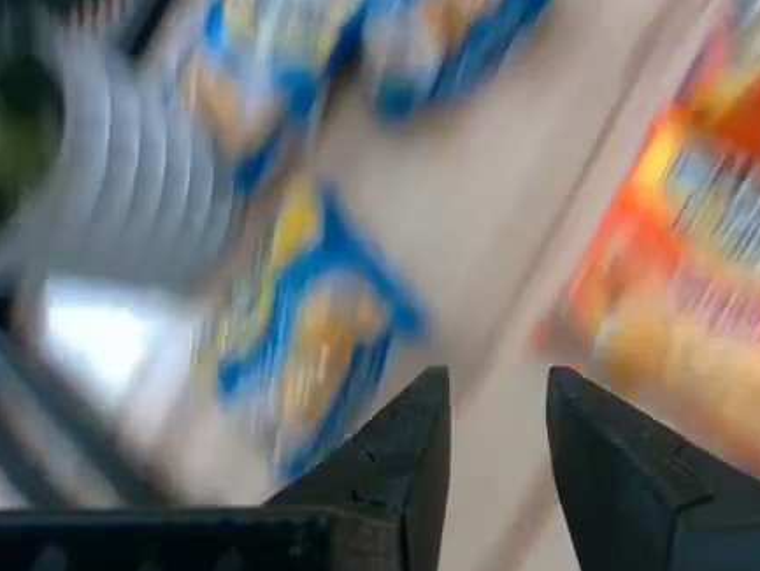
Would the orange packet located at (745, 301) need a longer hook than the blue packet located at (279, 32) to pull it in to the camera?
no
If the orange packet located at (745, 301) is nudged a bit to the left in the camera view, does the horizontal gap between it and the blue packet located at (279, 32) shrink?
yes
In pixel coordinates, is x of the blue-and-yellow noodle packet located at (315, 315) minus x of the orange packet located at (745, 301) positive or negative?
negative
Suppose the orange packet located at (745, 301) were placed in the blue packet located at (279, 32)'s spot. Would it appear larger in the camera image than it does now?
no
